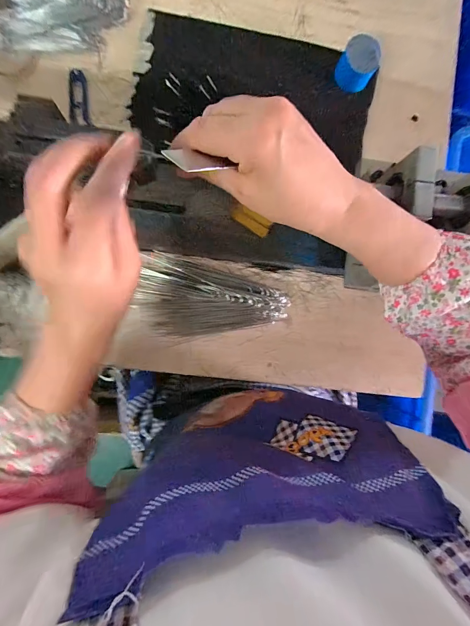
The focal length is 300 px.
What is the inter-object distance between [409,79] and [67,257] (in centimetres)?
53.5

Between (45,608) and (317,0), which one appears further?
(317,0)

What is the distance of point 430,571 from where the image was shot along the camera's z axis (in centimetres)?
14.7

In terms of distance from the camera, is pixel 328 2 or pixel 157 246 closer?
pixel 157 246

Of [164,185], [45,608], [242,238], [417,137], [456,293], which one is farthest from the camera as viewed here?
[417,137]

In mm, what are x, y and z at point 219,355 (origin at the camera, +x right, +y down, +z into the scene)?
(-22, 59, 411)

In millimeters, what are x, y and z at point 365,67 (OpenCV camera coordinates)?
(169, -319, 386)

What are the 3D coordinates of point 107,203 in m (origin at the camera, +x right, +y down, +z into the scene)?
(-0.074, -0.064, 0.173)

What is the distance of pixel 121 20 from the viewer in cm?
39.5

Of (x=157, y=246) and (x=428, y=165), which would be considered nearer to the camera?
(x=428, y=165)

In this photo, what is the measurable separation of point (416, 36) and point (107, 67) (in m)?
0.440

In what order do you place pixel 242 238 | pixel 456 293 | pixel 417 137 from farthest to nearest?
1. pixel 417 137
2. pixel 242 238
3. pixel 456 293

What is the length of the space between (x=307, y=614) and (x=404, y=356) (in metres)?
0.347

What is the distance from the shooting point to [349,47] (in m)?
0.379

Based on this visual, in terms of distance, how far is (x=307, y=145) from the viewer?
19.2 centimetres

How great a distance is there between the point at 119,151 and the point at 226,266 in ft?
0.828

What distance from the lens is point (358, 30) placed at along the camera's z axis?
0.419 metres

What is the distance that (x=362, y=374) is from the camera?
423mm

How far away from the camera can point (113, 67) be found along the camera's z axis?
1.308 feet

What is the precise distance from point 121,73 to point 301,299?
1.281 ft

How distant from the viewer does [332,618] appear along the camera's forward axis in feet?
0.440

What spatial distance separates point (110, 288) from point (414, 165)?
0.256 m

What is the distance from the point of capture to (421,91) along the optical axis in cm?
43.3
